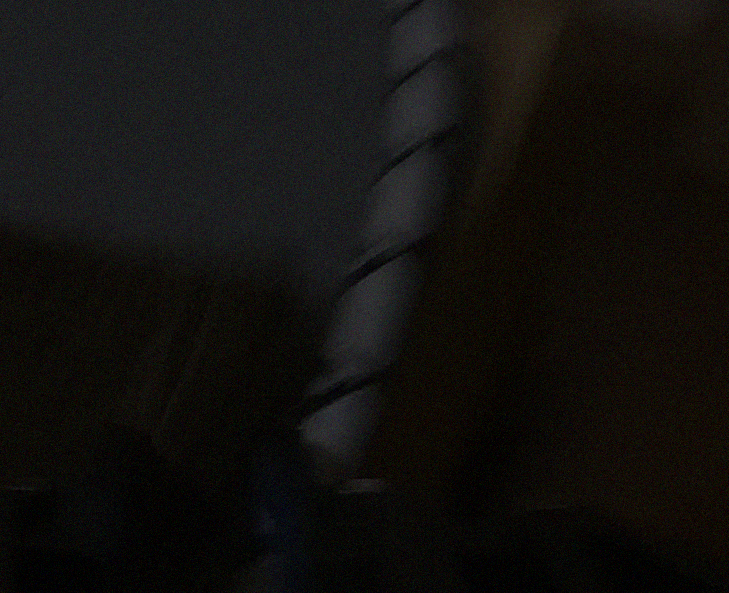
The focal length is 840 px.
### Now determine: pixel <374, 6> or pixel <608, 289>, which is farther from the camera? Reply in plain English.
Looks like pixel <608, 289>.

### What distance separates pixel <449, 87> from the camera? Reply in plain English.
The camera is 23.5cm from pixel <449, 87>.

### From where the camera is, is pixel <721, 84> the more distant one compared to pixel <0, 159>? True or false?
True.

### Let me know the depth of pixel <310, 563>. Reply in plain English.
The depth is 8.8cm.

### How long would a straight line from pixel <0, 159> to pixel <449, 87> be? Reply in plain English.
~14.2cm

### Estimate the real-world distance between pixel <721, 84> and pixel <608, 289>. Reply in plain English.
It's about 20.2cm.

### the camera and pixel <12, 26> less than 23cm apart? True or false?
False.

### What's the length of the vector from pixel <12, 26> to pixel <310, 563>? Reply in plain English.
Close to 27.8cm.

